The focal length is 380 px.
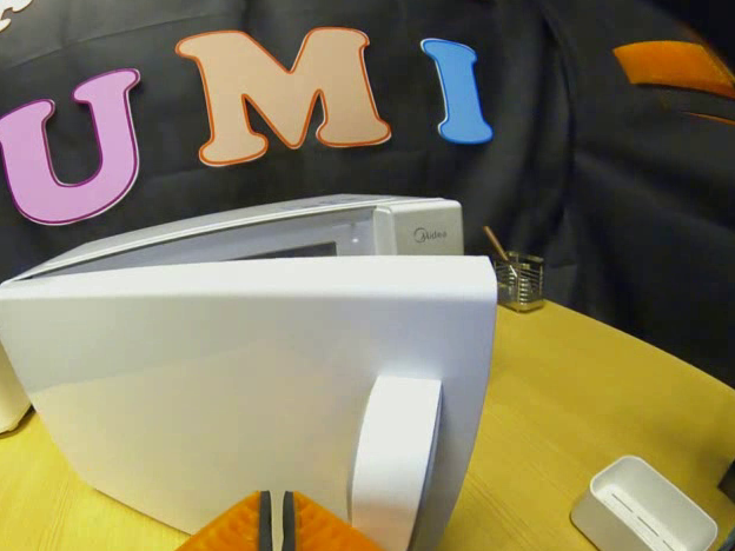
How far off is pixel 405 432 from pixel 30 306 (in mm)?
218

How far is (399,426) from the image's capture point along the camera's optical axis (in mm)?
102

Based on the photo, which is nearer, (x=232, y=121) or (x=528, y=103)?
(x=232, y=121)

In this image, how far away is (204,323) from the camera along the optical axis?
0.416 feet

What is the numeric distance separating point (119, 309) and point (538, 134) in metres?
0.951

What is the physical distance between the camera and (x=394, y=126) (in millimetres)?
667

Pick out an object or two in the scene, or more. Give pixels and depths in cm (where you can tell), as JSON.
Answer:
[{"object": "white rectangular tray", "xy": [642, 520]}, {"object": "wooden table", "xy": [41, 518], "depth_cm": 17.5}, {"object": "door handle", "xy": [396, 459], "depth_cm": 9.6}]

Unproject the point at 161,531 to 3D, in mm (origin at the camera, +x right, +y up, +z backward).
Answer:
(-156, -235, -202)

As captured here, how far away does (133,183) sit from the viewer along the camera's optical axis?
1.700ft

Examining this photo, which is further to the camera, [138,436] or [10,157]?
[10,157]

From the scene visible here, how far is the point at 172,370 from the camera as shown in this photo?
138 millimetres

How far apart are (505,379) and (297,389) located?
15.49 inches

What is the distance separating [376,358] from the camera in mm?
118

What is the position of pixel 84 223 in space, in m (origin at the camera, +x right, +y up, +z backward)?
(-0.462, 0.125, -0.498)

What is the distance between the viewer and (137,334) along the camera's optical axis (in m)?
0.136

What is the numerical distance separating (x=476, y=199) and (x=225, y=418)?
0.749 metres

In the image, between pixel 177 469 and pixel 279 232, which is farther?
pixel 279 232

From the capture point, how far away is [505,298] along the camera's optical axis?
0.686 metres
